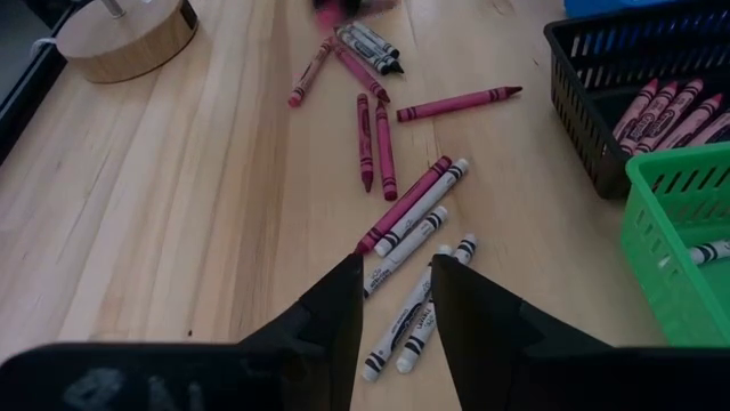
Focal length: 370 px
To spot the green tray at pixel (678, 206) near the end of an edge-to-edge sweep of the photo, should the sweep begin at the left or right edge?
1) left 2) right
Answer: 1
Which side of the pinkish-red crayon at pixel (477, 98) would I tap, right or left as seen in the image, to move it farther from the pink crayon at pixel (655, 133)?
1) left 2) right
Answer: 2
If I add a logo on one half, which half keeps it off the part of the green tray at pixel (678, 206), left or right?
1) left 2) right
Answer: 1
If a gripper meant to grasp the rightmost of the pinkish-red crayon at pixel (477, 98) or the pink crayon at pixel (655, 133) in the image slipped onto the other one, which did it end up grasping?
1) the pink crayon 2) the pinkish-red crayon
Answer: 2
